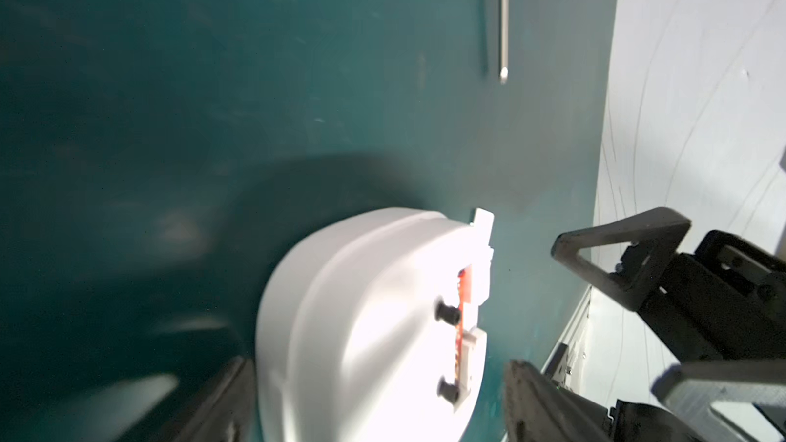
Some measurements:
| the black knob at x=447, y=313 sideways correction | right 0.9 inches |
